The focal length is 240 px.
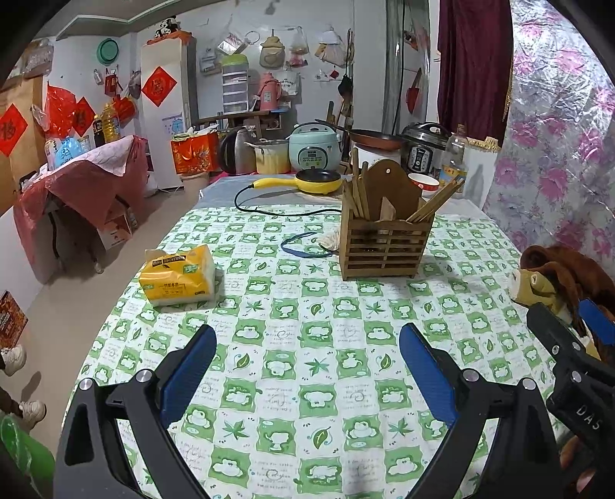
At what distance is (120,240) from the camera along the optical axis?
1.427 meters

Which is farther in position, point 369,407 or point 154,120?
point 154,120

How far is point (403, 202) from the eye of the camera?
1.247 ft

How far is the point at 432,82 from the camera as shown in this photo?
0.941m

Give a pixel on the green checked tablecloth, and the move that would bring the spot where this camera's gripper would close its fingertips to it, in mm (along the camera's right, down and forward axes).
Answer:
(308, 346), offset (-1, 79, 174)

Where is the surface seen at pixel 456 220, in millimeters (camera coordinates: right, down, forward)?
(440, -124, 602)

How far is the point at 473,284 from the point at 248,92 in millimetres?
2201

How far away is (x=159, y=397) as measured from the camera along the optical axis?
59mm

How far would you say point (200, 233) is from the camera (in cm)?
52.4

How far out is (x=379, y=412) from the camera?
0.226 metres

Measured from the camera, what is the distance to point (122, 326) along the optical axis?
298mm

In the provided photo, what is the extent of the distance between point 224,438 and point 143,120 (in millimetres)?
3050

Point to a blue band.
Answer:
(304, 246)

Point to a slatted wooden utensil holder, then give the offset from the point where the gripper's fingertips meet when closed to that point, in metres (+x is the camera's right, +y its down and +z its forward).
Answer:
(384, 250), offset (0.126, -0.054, 0.246)

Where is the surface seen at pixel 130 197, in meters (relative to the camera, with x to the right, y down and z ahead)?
(-1.444, -0.517, 1.463)

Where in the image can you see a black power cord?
[273,214]

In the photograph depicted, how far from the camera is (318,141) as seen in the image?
2.724ft

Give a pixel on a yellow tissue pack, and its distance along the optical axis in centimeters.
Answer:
[179, 276], 32.6 centimeters

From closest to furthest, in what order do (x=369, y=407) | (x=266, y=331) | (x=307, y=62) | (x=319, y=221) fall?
(x=369, y=407), (x=266, y=331), (x=319, y=221), (x=307, y=62)

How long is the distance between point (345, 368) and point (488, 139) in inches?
34.67

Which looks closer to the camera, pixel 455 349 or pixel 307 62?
pixel 455 349

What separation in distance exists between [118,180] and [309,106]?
186.9 centimetres
